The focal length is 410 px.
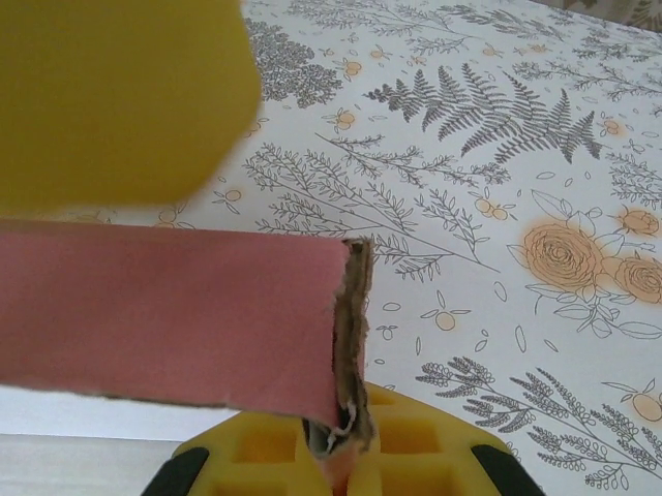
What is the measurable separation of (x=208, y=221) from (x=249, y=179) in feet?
0.120

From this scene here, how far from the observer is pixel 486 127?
26.7 centimetres

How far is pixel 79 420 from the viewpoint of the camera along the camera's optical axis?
15.3cm

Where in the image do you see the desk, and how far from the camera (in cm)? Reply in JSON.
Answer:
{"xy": [538, 134], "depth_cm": 26.4}

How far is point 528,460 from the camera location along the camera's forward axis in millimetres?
158

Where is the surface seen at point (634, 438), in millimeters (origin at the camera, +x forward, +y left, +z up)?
(163, -123, -78)

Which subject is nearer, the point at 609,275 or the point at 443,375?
the point at 443,375

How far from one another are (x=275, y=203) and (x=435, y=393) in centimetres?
12.8

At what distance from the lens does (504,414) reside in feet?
0.548

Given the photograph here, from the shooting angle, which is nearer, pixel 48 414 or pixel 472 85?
pixel 48 414

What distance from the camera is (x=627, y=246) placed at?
0.216 meters

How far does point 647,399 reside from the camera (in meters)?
0.172

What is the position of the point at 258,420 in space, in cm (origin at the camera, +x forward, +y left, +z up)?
(7.2, 1.4, -3.1)

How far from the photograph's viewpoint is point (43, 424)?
0.152 meters

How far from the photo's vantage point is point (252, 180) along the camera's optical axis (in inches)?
9.26

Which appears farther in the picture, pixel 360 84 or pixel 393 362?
pixel 360 84

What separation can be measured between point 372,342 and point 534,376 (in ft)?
0.236

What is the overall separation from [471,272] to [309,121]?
0.142m
